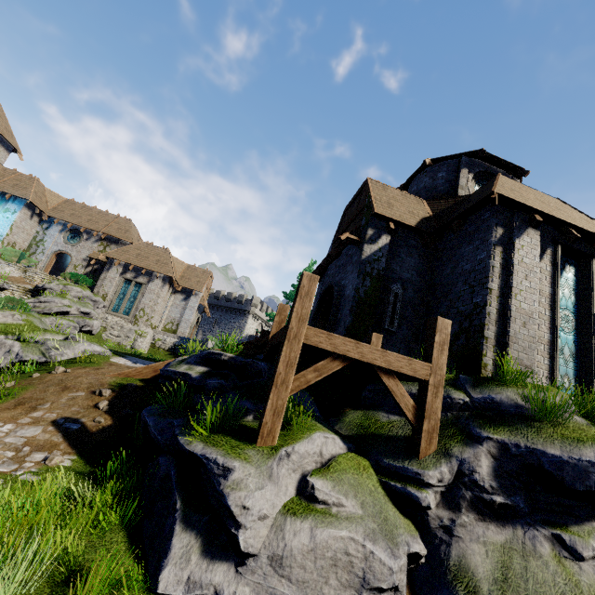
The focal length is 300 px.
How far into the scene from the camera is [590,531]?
467 centimetres

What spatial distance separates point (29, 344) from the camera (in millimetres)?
11539

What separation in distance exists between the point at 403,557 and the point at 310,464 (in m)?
1.83

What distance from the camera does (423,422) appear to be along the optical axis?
570cm

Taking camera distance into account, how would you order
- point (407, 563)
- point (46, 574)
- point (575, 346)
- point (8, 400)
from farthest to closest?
point (575, 346), point (8, 400), point (407, 563), point (46, 574)

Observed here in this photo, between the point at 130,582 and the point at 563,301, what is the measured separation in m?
12.6

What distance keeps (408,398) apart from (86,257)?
35794mm

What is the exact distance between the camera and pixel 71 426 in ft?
23.8

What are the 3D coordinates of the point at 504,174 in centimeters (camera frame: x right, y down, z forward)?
(1071, -638, 1540)

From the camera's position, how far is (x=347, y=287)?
11836mm

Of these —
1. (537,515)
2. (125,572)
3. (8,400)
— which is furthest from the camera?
(8,400)

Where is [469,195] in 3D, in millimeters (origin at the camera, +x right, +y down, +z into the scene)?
(7762, -4582, 13391)

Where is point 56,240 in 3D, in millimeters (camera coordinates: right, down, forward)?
(-25469, -6036, 31406)

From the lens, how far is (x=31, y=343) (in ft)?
38.7

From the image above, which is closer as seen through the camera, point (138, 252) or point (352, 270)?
point (352, 270)

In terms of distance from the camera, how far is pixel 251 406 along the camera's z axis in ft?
20.0

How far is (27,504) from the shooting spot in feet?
15.2

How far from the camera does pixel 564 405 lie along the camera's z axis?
579cm

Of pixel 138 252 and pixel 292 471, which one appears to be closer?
pixel 292 471

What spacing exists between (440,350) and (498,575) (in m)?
3.47

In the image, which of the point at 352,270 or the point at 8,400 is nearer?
the point at 8,400

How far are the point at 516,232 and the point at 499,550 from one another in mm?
8383

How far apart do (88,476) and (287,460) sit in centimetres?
413
